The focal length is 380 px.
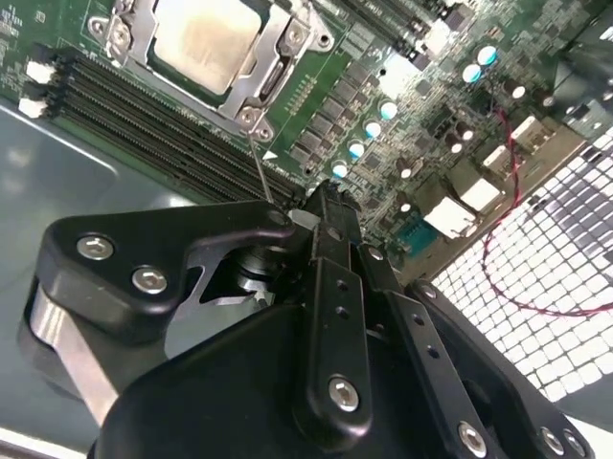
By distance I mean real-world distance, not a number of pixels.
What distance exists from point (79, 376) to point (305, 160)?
161mm

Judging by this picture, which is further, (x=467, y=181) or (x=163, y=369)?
(x=467, y=181)

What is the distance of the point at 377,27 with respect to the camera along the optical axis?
173mm

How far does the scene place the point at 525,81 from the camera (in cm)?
18.4

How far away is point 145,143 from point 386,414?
0.641 ft

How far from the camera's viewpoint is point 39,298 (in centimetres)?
6.9

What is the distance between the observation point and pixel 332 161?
0.213m

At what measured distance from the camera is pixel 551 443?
0.075 meters

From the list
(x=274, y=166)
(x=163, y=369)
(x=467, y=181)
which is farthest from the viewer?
(x=274, y=166)

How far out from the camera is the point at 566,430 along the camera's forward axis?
8.1 centimetres

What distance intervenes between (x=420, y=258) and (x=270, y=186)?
9.8cm

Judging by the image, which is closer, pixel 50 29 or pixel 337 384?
pixel 337 384

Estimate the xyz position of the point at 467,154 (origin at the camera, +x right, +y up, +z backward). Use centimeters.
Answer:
(8.8, 4.0, -20.5)

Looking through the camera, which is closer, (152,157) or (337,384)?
(337,384)

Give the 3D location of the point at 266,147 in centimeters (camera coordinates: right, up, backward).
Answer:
(-2.1, 4.5, -21.1)

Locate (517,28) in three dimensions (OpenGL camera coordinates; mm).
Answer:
(98, 92, -172)

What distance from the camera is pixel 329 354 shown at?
69 millimetres

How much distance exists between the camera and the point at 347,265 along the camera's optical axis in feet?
0.355

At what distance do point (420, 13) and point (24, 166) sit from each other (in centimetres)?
20.0

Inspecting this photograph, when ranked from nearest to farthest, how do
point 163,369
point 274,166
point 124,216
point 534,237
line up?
point 163,369 < point 124,216 < point 534,237 < point 274,166

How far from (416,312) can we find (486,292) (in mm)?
96

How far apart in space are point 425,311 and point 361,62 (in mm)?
133

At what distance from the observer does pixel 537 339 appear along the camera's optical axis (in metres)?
0.140
